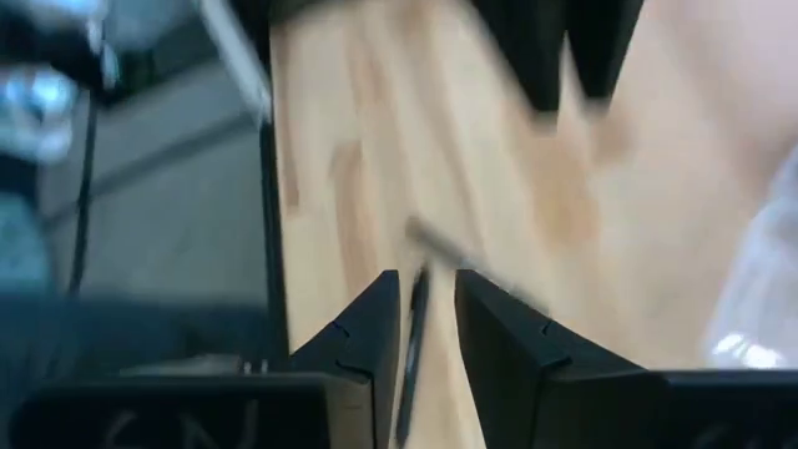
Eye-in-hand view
Q1. What's the remaining forward stroke to the black pen at [419, 294]?
A1. about 199 millimetres

